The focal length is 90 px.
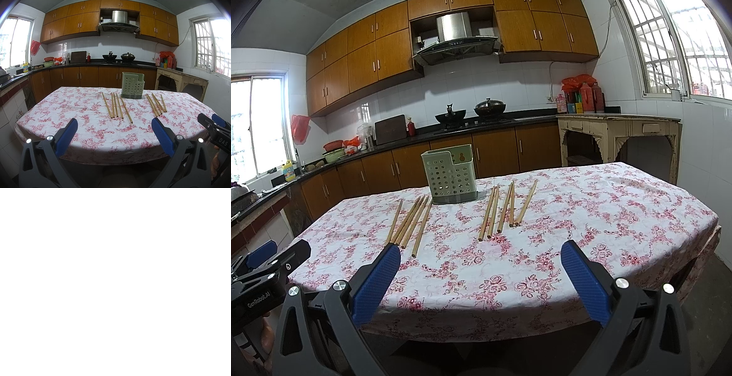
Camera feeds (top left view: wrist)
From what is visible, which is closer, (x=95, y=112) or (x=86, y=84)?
(x=95, y=112)

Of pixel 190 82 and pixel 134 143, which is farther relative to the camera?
pixel 190 82

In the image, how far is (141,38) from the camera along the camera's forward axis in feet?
6.025

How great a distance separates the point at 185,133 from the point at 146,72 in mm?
1576

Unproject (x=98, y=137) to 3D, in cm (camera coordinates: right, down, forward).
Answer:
(-5.0, 13.0, 24.3)

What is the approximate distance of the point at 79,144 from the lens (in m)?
0.207

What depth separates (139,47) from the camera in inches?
78.10

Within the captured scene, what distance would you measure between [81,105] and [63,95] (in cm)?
19.2

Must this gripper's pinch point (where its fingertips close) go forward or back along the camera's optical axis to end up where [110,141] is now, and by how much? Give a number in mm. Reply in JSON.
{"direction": "forward", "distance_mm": 103}

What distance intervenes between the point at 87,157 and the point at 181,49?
101.66 inches

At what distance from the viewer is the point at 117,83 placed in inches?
67.93

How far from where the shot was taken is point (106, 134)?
25.6cm

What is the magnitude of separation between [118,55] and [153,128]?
218.2 cm

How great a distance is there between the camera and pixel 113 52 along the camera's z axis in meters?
2.009

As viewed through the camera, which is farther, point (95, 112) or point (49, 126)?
point (95, 112)

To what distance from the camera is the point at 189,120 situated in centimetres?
31.0

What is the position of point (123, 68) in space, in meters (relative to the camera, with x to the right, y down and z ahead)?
(0.161, -0.487, 1.622)

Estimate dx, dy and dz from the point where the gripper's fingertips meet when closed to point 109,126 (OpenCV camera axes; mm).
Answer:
(-22, 75, 166)

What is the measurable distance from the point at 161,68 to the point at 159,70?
0.077 metres

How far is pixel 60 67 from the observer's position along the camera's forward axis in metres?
1.520

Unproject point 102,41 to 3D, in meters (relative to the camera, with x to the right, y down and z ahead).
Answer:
(-0.306, -1.317, 1.893)

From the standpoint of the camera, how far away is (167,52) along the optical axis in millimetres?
1893

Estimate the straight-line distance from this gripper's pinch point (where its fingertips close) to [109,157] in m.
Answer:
0.171

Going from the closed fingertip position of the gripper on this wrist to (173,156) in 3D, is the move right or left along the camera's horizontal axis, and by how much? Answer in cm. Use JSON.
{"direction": "right", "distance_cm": 4.7}

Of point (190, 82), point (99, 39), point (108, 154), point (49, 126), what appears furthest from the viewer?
point (99, 39)

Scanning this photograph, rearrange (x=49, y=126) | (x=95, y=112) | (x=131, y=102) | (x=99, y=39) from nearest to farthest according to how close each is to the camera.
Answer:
(x=49, y=126), (x=95, y=112), (x=131, y=102), (x=99, y=39)

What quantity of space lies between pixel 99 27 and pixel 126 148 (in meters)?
2.103
